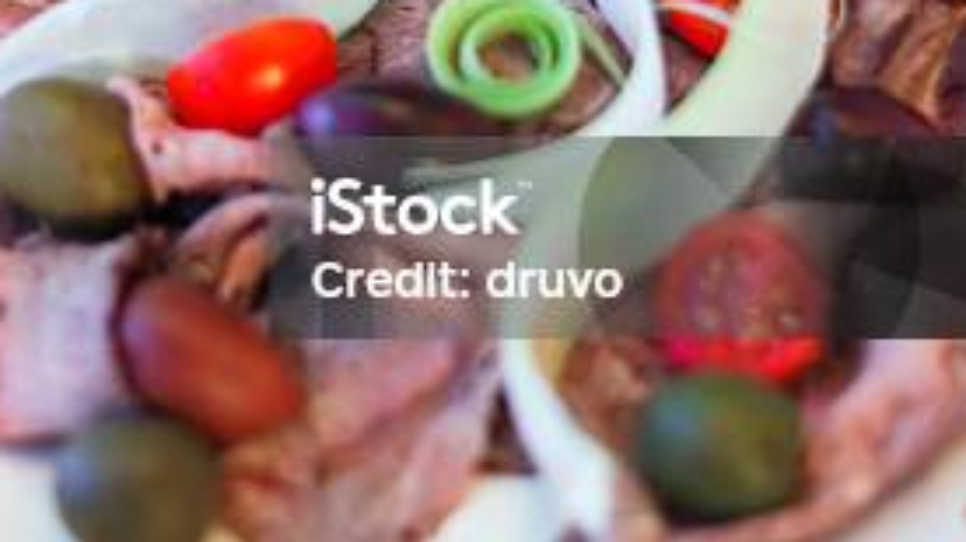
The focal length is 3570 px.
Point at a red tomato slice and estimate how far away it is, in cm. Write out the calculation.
Position in the image: (740, 298)
Edges: (663, 264), (827, 340)
Span in pixels = sqrt((827 - 663)^2 + (340 - 264)^2) = 181 px
Physical span ≈ 2.3 cm
Depth = focal length * physical span / span in pixels = 3570 * 2.3 / 181 = 45.4 cm
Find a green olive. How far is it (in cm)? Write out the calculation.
Position in the image: (64, 155)
Edges: (1, 103), (134, 218)
Span in pixels = sqrt((134 - 1)^2 + (218 - 103)^2) = 176 px
Physical span ≈ 2.3 cm
Depth = focal length * physical span / span in pixels = 3570 * 2.3 / 176 = 46.7 cm
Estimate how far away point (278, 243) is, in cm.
46.4
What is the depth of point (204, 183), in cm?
47.1
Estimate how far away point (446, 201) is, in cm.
46.8
